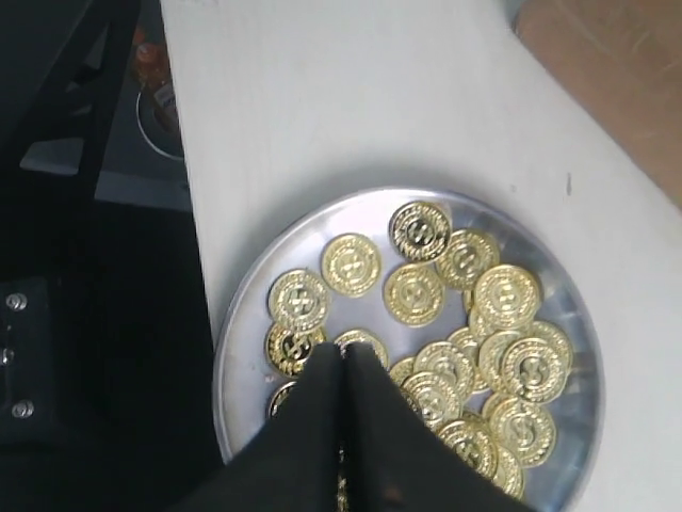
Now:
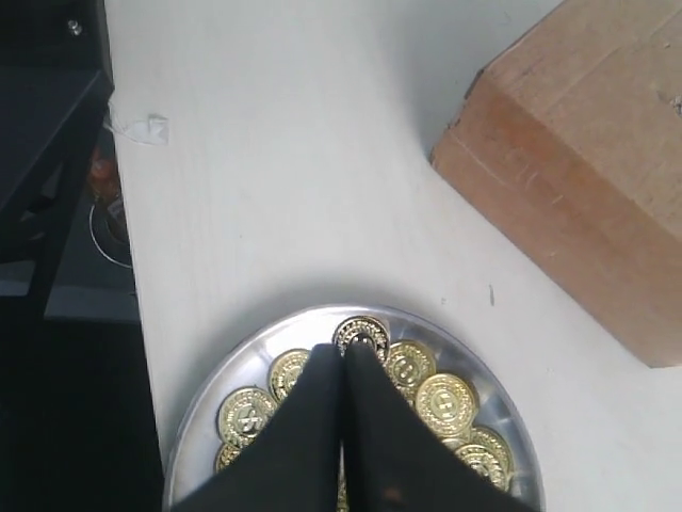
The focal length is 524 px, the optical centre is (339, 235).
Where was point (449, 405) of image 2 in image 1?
[510, 298]
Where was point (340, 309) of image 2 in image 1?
[398, 193]
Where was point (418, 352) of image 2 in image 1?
[481, 241]
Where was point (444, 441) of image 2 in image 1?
[504, 333]
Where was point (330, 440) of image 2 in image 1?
on the gripper
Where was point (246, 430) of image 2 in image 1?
[297, 311]
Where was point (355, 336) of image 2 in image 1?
[414, 222]
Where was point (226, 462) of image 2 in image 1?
[276, 341]
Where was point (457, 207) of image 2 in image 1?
[538, 83]
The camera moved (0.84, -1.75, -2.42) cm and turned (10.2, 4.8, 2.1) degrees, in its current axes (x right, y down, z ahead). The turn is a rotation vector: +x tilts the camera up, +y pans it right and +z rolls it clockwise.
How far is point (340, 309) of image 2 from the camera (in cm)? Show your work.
In image 1: (398, 193)
Lens distortion: small
With the camera's turn undone = (398, 193) rotated by (-10.2, -4.8, -2.1) degrees = (354, 285)
Parallax in y = 285 - 309 = -24 px
Pixels from centre = 285 - 235 = 50 px
Depth = (focal length * move down - pixels from centre * move ahead) / parallax = (524 * (-1.75) - 50 * (-2.42)) / (-24) = (-917 - (-121)) / (-24) = -796 / (-24) = 33.2 cm
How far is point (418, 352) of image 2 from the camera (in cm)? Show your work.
In image 1: (481, 241)
Lens distortion: small
With the camera's turn undone = (481, 241) rotated by (-10.2, -4.8, -2.1) degrees = (439, 330)
Parallax in y = 330 - 352 = -22 px
Pixels from centre = 330 - 235 = 95 px
Depth = (focal length * move down - pixels from centre * move ahead) / parallax = (524 * (-1.75) - 95 * (-2.42)) / (-22) = (-917 - (-229.9)) / (-22) = -687.1 / (-22) = 31.2 cm
